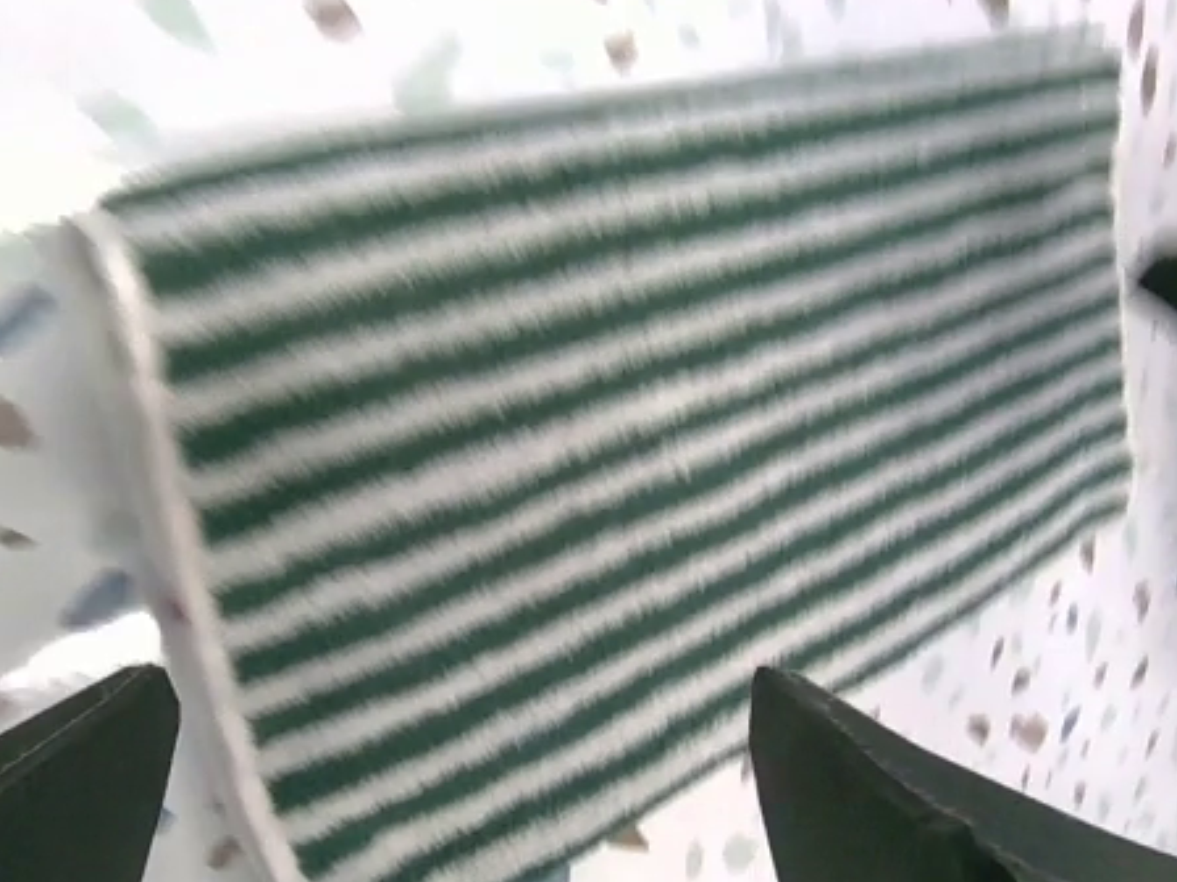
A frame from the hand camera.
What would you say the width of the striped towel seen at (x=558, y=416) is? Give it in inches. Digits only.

7.1

